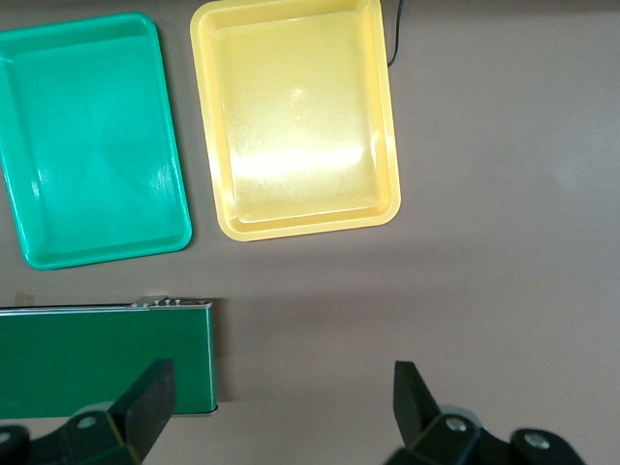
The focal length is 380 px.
1. Guess how far point 185,239 is from the lens.
A) 545 mm
B) 249 mm
A
2. How much distance separates the camera from the yellow tray near 294,115?
A) 548 mm
B) 909 mm
A
3. Please estimate how far point 79,288 lies from the yellow tray near 294,115.
A) 420 mm
B) 191 mm
A
